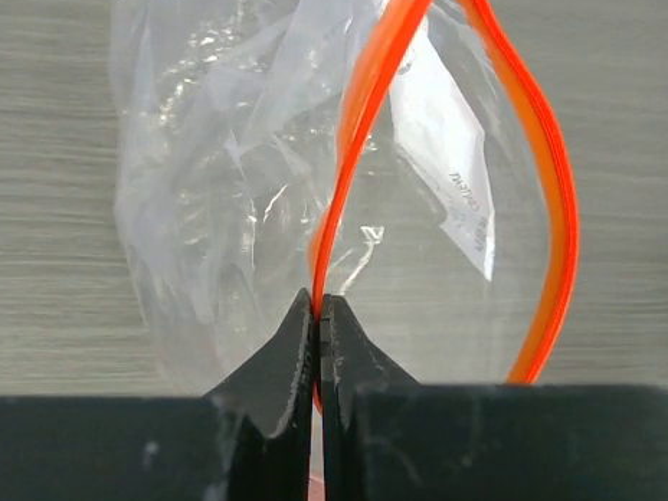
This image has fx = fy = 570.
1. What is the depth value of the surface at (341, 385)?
8.7 cm
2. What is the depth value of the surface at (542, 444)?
3.3 cm
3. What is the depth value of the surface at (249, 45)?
36.0 cm
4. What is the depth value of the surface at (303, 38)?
36.2 cm
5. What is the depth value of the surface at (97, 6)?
35.7 cm
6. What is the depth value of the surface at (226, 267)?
35.3 cm
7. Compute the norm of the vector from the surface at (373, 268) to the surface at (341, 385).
30.9 cm
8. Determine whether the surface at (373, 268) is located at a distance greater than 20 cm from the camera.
yes
